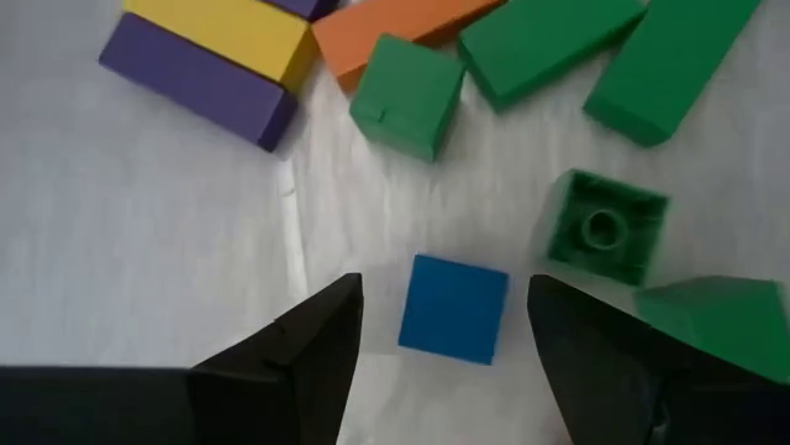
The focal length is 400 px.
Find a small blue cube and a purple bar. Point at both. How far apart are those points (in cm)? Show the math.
Small blue cube: at (457, 291), depth ≈ 12.5 cm
Purple bar: at (154, 57), depth ≈ 15.5 cm
Offset across the image ≈ 14.3 cm
Depth offset = 15.5 - 12.5 = 3.0 cm
Total distance = sqrt(offset across the image^2 + depth offset^2) = sqrt(14.3^2 + 3.0^2) = 14.6 cm
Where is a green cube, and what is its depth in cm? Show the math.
Position in the image: (610, 220)
Edges: (593, 272), (620, 183)
Apparent span = sqrt((620 - 593)^2 + (272 - 183)^2) = 93 px
Actual span ≈ 3.0 cm
Depth = focal length * actual span / apparent span = 400 * 3.0 / 93 = 12.9 cm
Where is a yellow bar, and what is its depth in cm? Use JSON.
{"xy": [240, 29], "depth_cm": 15.2}
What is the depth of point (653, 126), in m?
0.136
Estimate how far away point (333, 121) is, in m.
0.162
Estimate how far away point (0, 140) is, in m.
0.175
